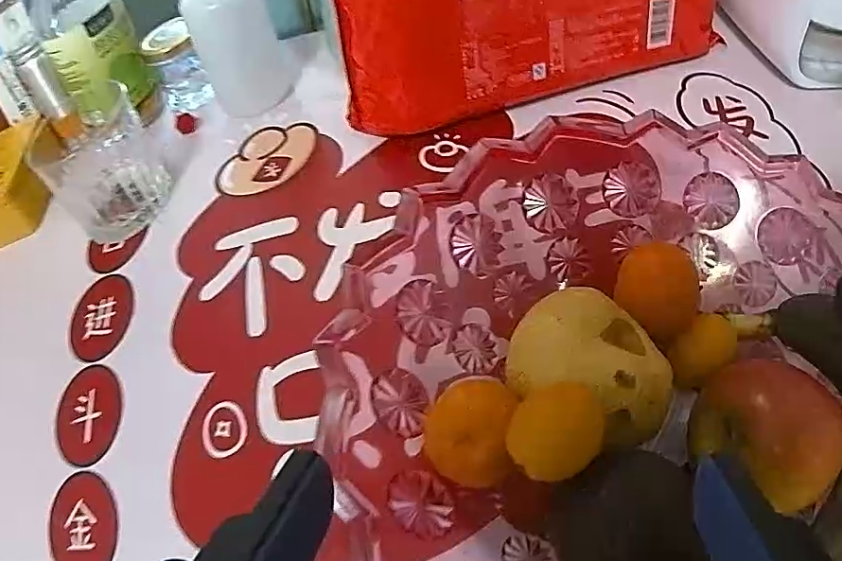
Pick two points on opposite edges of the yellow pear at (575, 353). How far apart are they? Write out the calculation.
Physical size ~ 6.9 cm
Edges: (520, 321), (669, 408)
Apparent size = sqrt((669 - 520)**2 + (408 - 321)**2) = 173 px
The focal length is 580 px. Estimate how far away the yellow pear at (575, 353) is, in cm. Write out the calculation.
Depth = focal length * physical size / apparent size = 580 * 6.9 / 173 = 23.1 cm
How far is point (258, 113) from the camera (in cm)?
39.5
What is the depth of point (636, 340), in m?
0.237
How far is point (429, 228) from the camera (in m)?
0.254
